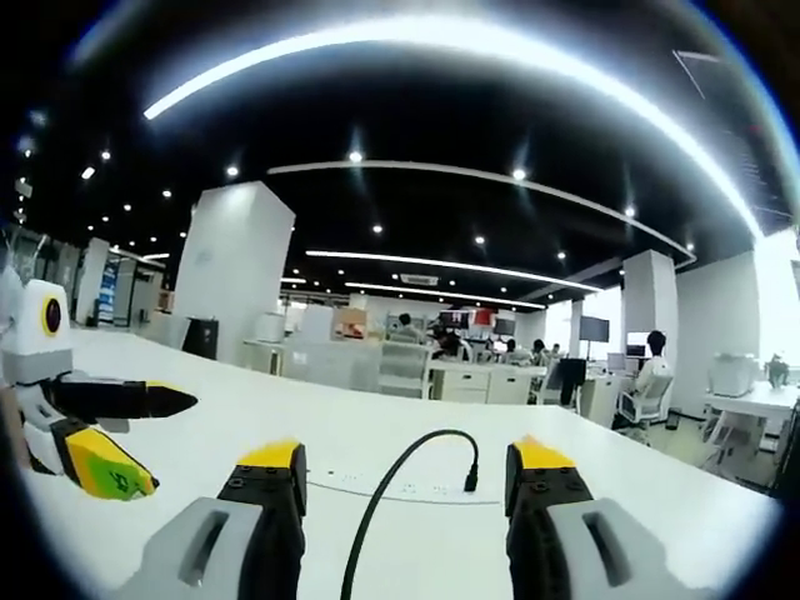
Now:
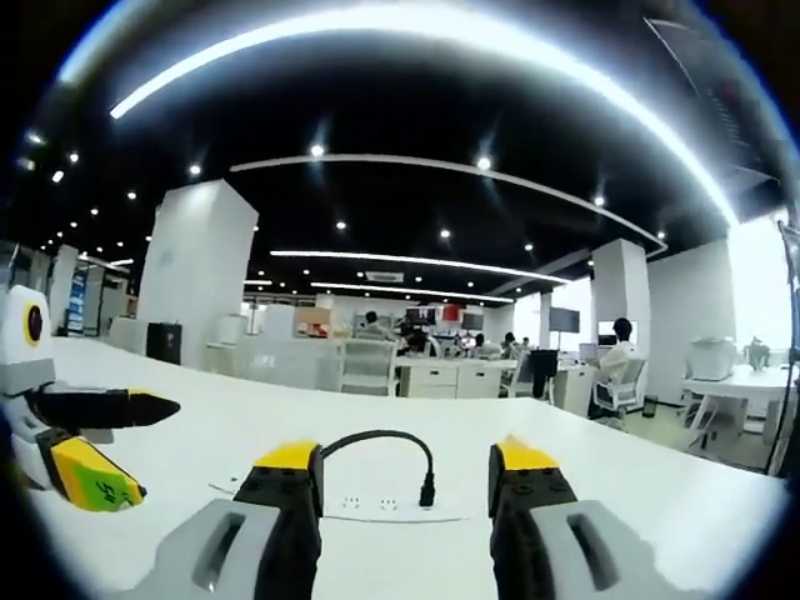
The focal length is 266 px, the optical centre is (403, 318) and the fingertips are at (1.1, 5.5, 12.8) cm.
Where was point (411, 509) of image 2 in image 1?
[458, 494]
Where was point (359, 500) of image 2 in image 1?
[415, 487]
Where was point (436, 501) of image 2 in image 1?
[477, 488]
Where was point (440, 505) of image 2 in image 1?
[480, 493]
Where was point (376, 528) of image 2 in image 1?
[429, 508]
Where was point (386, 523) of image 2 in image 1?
[439, 504]
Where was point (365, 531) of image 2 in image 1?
[416, 513]
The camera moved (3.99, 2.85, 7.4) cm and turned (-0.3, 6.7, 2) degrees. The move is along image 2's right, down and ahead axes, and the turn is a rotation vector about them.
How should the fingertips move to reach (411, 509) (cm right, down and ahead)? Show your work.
Same point in image 1: (458, 494)
Lens distortion: too large to triangulate
Depth by eye ≈ 24.4 cm
Right of the camera ≈ 1.0 cm
Down from the camera ≈ 21.7 cm
From the fingertips = (right, down, depth) - fingertips = (1.0, 21.7, 24.4) - (1.1, 5.5, 12.8) = (-0.1, 16.2, 11.6) cm
Between the fingers? no
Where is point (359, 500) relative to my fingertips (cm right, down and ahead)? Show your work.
Same point in image 1: (415, 487)
Lens distortion: too large to triangulate
Depth by eye ≈ 25.5 cm
Right of the camera ≈ -5.2 cm
Down from the camera ≈ 21.5 cm
From the fingertips = (right, down, depth) - fingertips = (-5.2, 21.5, 25.5) - (1.1, 5.5, 12.8) = (-6.3, 16.0, 12.7) cm
Between the fingers? no
